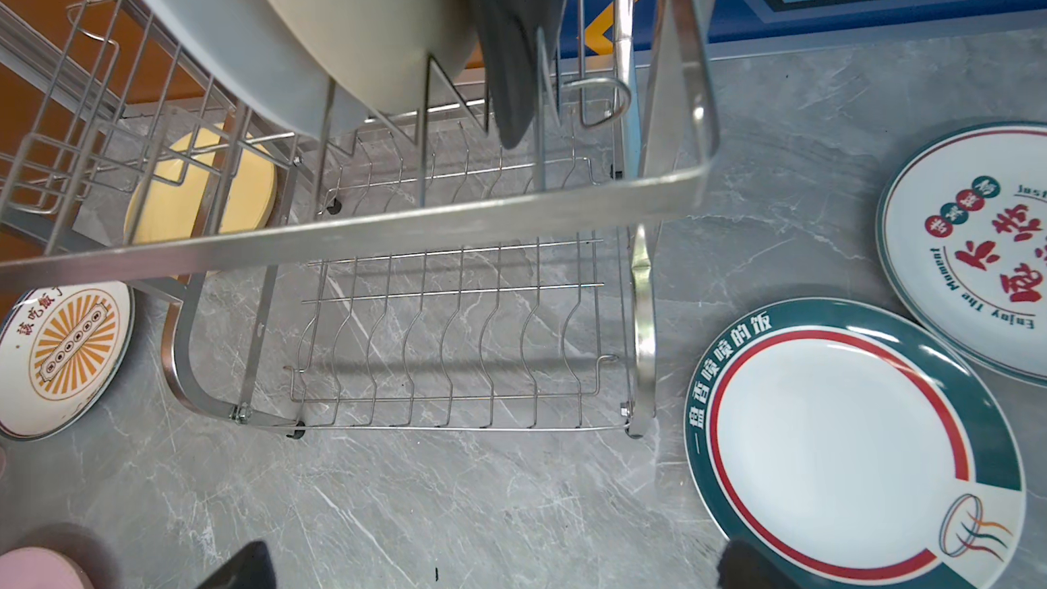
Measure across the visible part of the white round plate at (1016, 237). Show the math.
True span: about 19.2 cm
Opposite edges: (1017, 122), (1017, 377)
Apparent span = 377 - 122 = 255 px
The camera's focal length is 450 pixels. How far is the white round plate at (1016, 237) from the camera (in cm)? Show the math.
Depth = focal length * true span / apparent span = 450 * 19.2 / 255 = 33.9 cm
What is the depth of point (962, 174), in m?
0.37
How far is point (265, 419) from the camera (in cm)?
37.6
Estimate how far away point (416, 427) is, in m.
0.41
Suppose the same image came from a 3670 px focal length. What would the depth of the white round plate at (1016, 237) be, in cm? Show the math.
Depth = focal length * true span / apparent span = 3670 * 19.2 / 255 = 276.3 cm
